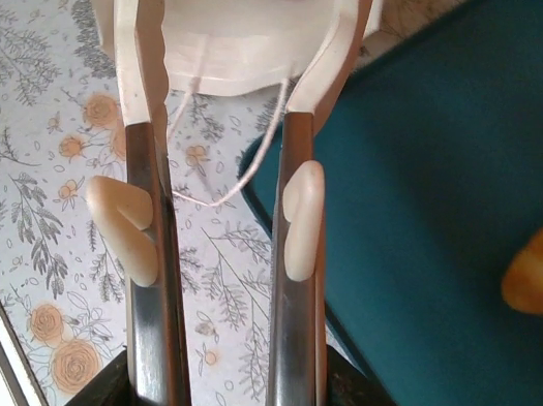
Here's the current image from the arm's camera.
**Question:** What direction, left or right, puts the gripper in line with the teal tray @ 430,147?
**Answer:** right

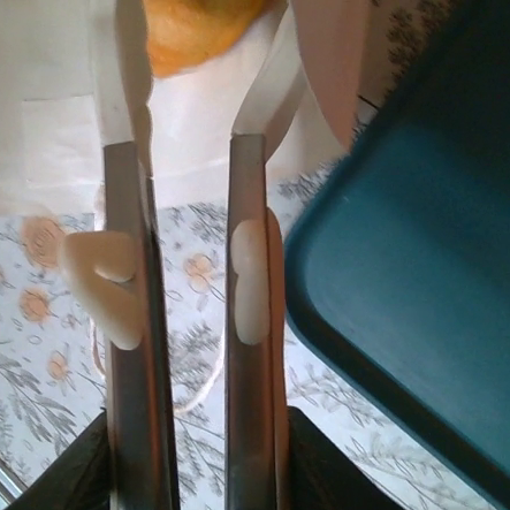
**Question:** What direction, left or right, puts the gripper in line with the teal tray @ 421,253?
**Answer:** right

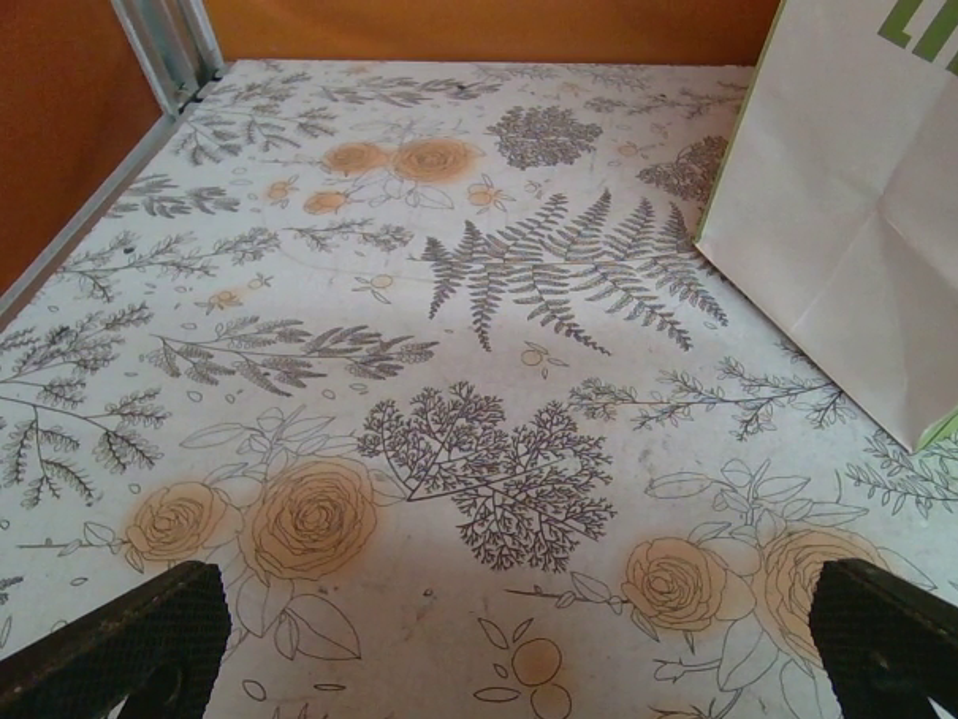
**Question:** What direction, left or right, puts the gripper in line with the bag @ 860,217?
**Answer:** right

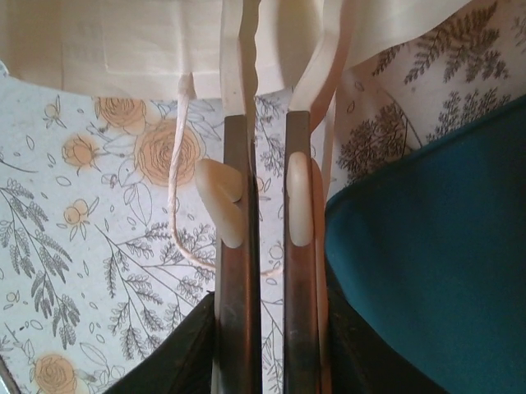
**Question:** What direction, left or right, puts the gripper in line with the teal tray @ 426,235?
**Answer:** right

